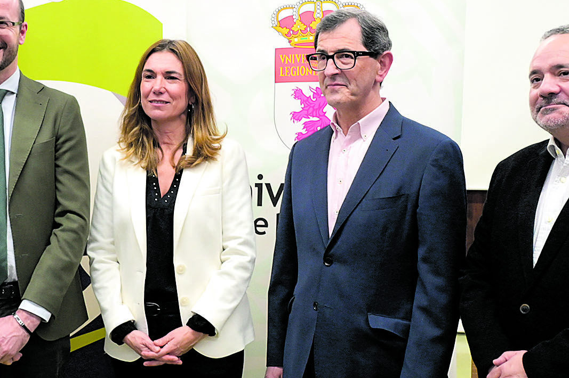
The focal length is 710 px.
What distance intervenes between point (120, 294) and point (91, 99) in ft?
2.49

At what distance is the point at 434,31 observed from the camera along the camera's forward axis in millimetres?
2385

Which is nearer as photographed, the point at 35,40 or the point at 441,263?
the point at 441,263

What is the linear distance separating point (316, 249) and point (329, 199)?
0.15m

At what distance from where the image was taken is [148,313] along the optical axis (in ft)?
6.82

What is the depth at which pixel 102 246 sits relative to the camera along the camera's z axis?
214cm

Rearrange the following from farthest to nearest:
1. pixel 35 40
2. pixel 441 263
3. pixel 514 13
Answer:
pixel 514 13 > pixel 35 40 > pixel 441 263

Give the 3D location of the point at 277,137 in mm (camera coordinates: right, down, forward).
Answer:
(-31, -175, 2451)

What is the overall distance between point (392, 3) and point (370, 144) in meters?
0.64

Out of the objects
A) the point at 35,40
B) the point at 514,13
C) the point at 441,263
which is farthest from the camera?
the point at 514,13

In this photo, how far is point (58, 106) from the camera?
2.14m

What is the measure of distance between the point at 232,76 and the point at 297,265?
2.42ft

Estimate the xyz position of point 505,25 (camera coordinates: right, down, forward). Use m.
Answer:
(1.58, -1.20, 5.51)

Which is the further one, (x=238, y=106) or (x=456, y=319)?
(x=238, y=106)

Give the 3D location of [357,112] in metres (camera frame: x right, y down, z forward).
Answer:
(0.19, -0.21, 2.04)

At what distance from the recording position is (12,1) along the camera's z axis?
6.71 feet

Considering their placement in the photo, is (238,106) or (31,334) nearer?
(31,334)

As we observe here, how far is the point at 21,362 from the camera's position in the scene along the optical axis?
2013mm

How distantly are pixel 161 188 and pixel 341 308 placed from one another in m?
0.65

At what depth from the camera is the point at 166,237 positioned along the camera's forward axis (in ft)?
6.87

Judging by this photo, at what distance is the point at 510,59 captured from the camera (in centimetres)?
554

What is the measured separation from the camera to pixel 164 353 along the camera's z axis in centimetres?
199

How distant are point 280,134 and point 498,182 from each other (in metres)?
0.77
